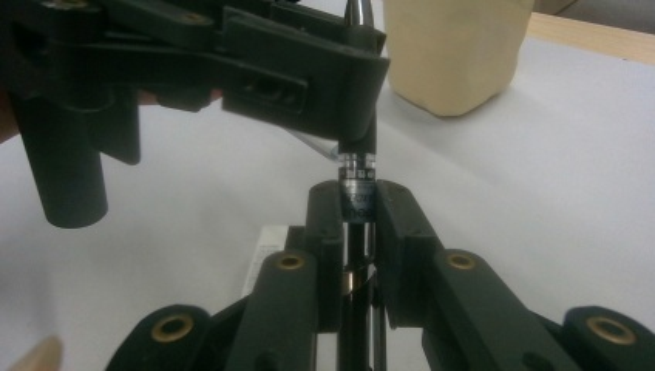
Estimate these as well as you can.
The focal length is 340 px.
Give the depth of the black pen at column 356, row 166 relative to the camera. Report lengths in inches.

3.4 inches

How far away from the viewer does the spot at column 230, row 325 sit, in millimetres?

61 millimetres

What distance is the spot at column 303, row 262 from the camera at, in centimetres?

6.6 centimetres

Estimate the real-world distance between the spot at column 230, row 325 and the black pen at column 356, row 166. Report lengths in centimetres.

4.7 centimetres

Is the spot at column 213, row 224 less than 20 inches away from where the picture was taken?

Yes

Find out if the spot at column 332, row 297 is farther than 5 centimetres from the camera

Yes

